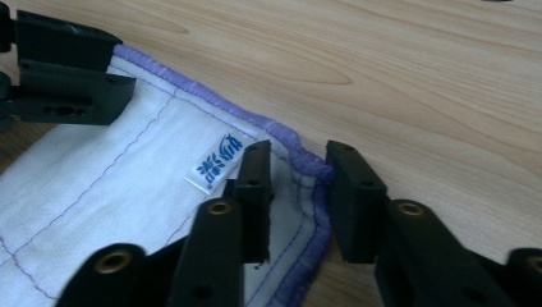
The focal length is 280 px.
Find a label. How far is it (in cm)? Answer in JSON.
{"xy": [210, 172], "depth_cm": 9.9}
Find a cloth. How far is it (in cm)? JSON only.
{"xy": [96, 189], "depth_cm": 10.2}
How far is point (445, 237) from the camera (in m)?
0.059
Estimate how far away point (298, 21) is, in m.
0.156
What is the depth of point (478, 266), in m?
0.053
